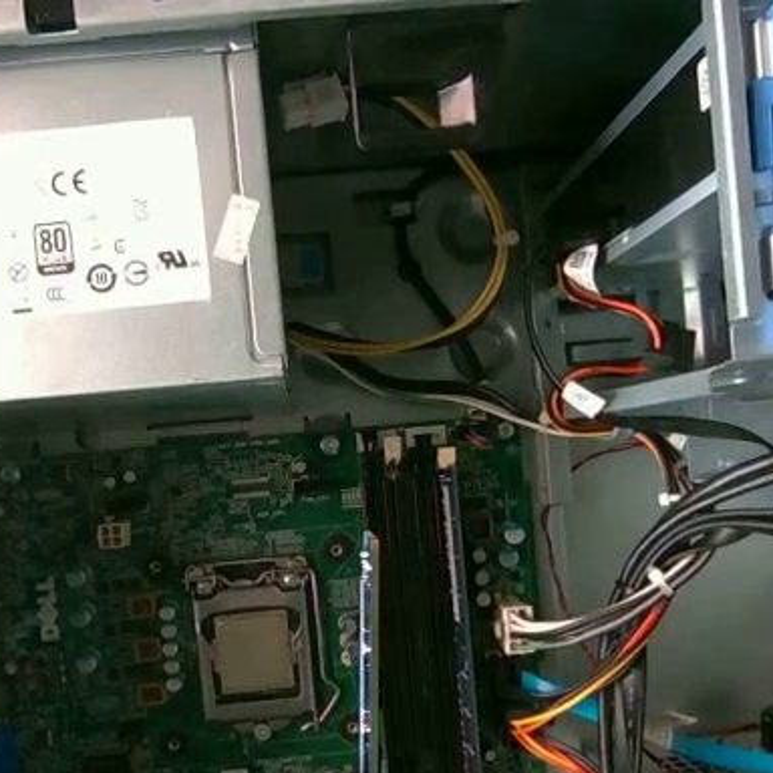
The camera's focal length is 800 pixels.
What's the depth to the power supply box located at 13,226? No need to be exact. Roughly 18 cm
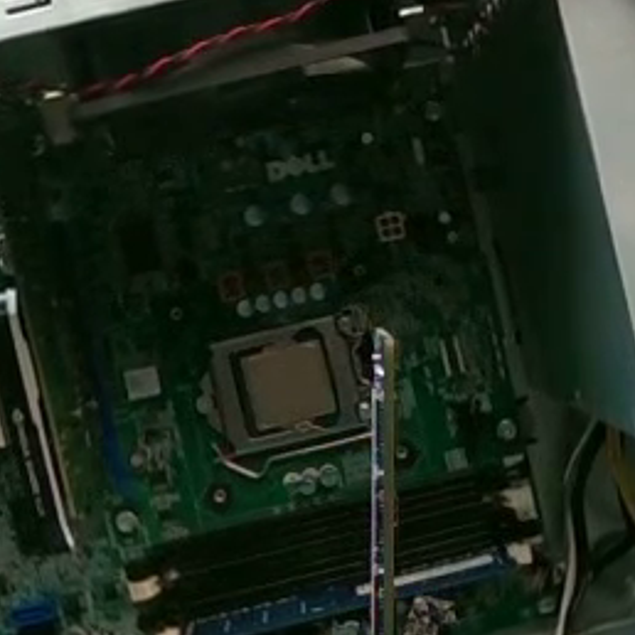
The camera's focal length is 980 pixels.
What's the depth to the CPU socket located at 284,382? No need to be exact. Roughly 39 cm
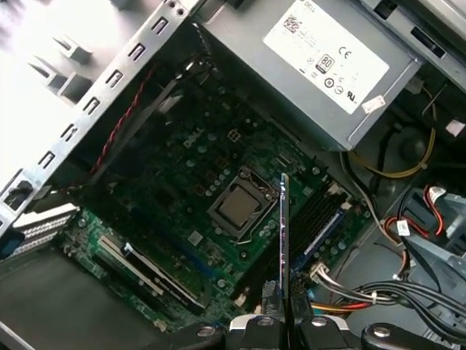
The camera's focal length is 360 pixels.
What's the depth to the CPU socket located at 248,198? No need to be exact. Roughly 38 cm
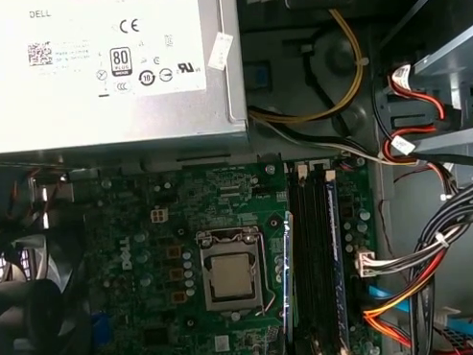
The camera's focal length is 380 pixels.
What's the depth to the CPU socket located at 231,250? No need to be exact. Roughly 30 cm
